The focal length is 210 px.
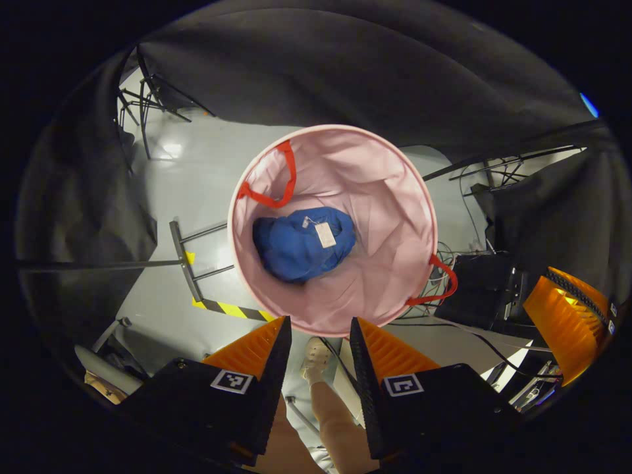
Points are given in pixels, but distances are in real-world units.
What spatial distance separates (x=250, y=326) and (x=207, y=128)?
35.50 inches

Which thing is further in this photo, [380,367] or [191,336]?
[191,336]

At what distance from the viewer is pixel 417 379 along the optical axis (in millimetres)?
59

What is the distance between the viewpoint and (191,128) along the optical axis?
66.0 cm

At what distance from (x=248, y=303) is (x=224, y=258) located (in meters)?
0.201

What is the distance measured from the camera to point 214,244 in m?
0.675

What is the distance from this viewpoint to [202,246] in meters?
0.668

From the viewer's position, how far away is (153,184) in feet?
2.088

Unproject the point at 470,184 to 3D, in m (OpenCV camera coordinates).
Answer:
(0.830, -0.328, 0.884)

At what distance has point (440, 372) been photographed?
2.38 inches

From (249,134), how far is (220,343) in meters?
0.923

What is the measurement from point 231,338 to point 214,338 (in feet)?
0.236

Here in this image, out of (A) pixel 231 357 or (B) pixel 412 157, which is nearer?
(A) pixel 231 357

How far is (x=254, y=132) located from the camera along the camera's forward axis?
69.9 centimetres

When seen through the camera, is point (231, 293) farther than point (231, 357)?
Yes

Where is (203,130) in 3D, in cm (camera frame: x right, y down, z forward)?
(-46.7, -49.4, 67.0)

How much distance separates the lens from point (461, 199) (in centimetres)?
87.4

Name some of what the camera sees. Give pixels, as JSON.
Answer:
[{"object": "pink hamper", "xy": [394, 197]}]
